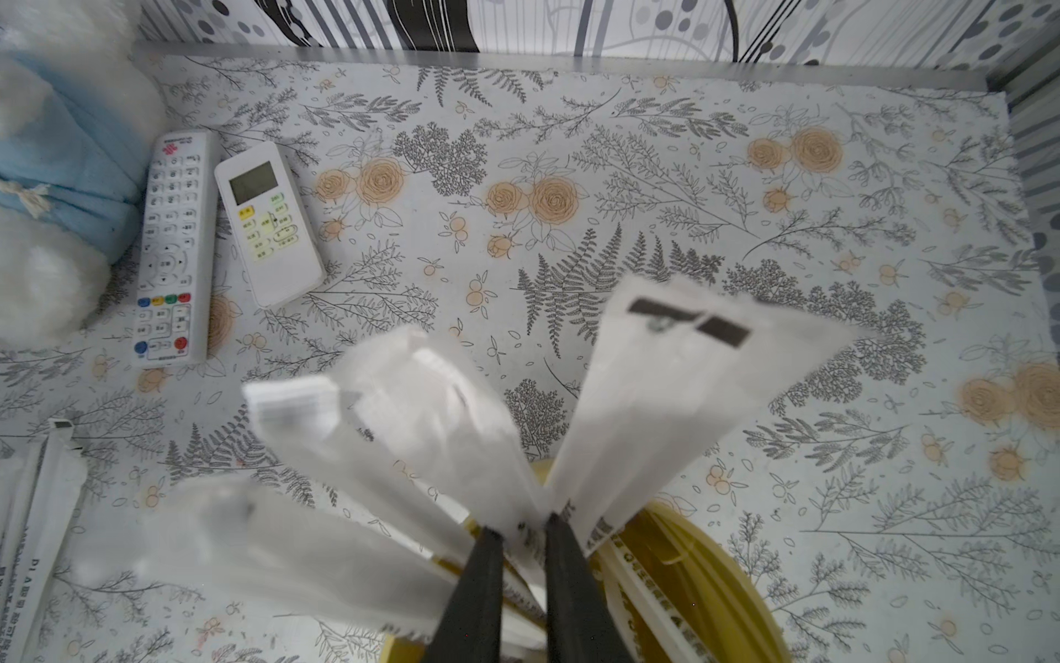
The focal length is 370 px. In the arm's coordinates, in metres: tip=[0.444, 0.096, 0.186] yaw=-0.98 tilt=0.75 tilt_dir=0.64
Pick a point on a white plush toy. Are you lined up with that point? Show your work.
White plush toy: at (83, 111)
Where the gripper would land if lowered vertically: (527, 543)
Offset right in the image: about -0.300 m
Offset up in the image: about 0.219 m
Image right, in the arm's axes = (cos(yaw), sin(yaw)) = (cos(-0.98), sin(-0.98)) = (0.557, -0.830)
Image up, in the arm's axes = (-sin(yaw), cos(yaw)) = (0.830, 0.557)
Move = offset right * image right + offset up * image up = -0.300 * (0.557, -0.830) + 0.219 * (0.830, 0.557) = (0.015, 0.371) m
Target = tip + move = (0.444, 0.096) + (0.015, 0.371) = (0.459, 0.467) m
Distance to move = sqrt(0.015^2 + 0.371^2) = 0.371 m
Lined up (within 0.02 m)? 0.371 >= 0.02, so no
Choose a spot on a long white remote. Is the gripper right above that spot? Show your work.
Long white remote: at (171, 330)
Where the gripper would land if lowered vertically: (527, 543)
Offset right in the image: about -0.270 m
Offset up in the image: about 0.098 m
Image right, in the arm's axes = (cos(yaw), sin(yaw)) = (cos(-0.98), sin(-0.98)) = (0.557, -0.830)
Image up, in the arm's axes = (-sin(yaw), cos(yaw)) = (0.830, 0.557)
Move = offset right * image right + offset up * image up = -0.270 * (0.557, -0.830) + 0.098 * (0.830, 0.557) = (-0.069, 0.279) m
Target = tip + move = (0.444, 0.096) + (-0.069, 0.279) = (0.375, 0.375) m
Distance to move = sqrt((-0.069)^2 + 0.279^2) = 0.287 m
Lined up (within 0.02 m)? 0.287 >= 0.02, so no
